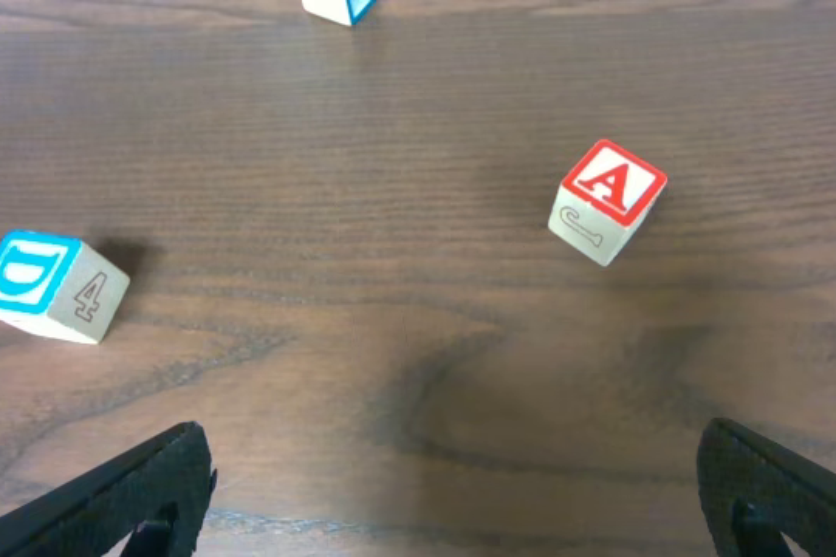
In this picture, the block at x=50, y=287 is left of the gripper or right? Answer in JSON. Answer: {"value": "left"}
